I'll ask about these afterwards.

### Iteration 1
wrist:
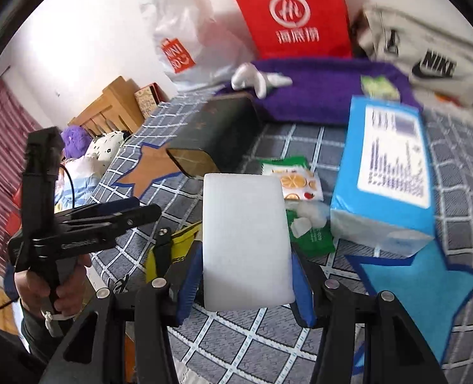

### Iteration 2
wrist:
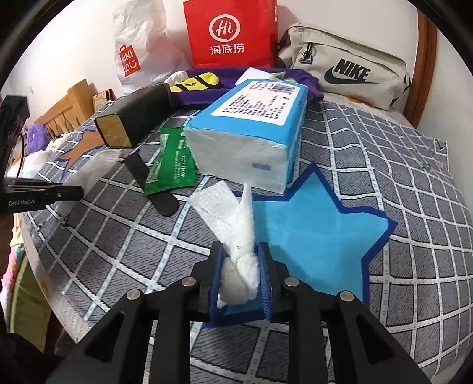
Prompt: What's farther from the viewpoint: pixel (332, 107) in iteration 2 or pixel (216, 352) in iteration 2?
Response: pixel (332, 107) in iteration 2

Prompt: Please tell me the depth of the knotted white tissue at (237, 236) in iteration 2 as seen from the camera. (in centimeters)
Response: about 11.7 centimetres

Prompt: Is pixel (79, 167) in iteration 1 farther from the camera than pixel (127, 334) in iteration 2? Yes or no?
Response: yes

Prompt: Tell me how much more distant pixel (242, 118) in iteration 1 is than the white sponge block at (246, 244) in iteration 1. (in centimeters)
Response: about 14.1 centimetres

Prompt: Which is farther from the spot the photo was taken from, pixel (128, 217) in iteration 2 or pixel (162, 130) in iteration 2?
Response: pixel (162, 130) in iteration 2

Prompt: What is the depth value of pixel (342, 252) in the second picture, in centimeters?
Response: about 11.4 centimetres

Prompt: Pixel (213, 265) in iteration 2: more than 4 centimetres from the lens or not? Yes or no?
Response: yes

